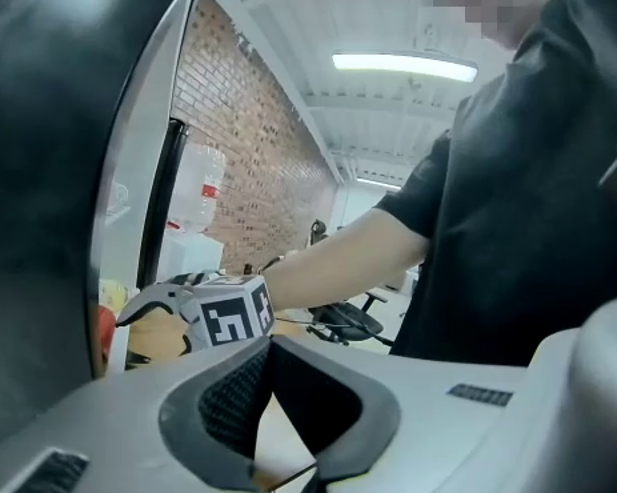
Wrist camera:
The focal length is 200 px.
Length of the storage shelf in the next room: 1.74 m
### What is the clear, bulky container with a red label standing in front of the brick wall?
A large water bottle

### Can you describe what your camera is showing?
A person in a dark short-sleeved top reaches out with a gloved hand in a room with a brick wall, a ceiling light and a black office chair.

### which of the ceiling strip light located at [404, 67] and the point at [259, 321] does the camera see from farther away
the ceiling strip light located at [404, 67]

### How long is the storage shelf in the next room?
1.74 m

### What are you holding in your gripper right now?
Nothing

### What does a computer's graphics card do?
It processes and produces the images that are shown on the screen.

